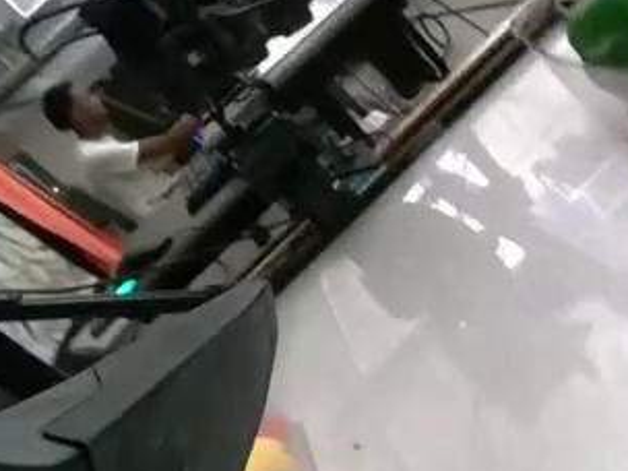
Is the spot at [184, 358] nearer to the camera than the spot at [106, 300], or the other way round?
Answer: spot at [184, 358]
I'd like to know how much farther the spot at [44, 232] is than the spot at [112, 403] from where the camera is. [m] Number only.
Answer: 3.624
I want the one farther from the camera, the spot at [21, 244] or the spot at [401, 250].
Answer: spot at [21, 244]
how about the spot at [356, 240], is it farther than 0.4 metres from the camera
Reply YES or NO.
Answer: YES.
Please determine how far apart the spot at [356, 240] and the spot at [106, 300] are. [m] Number only.
Answer: 0.274
Checking: how far is the spot at [184, 358] from the spot at [401, 250]? [m] Number only.
Answer: 0.559
